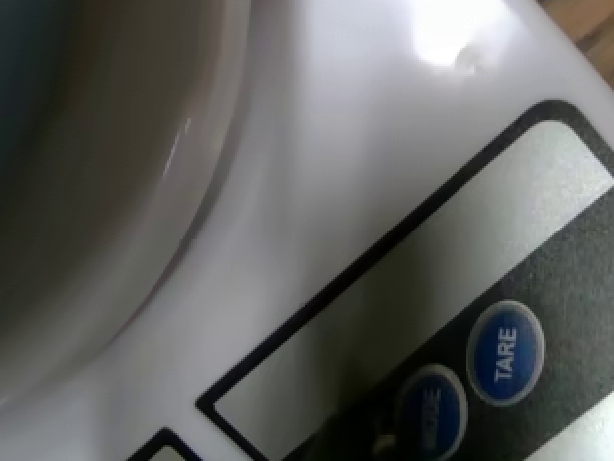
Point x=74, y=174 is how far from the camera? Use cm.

9.3 cm.

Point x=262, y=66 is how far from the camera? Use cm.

8.8 cm.

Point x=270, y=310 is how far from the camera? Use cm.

9.4 cm.

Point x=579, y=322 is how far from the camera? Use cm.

8.8 cm.

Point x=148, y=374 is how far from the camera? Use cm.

9.9 cm.

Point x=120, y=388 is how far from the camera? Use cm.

10.0 cm.

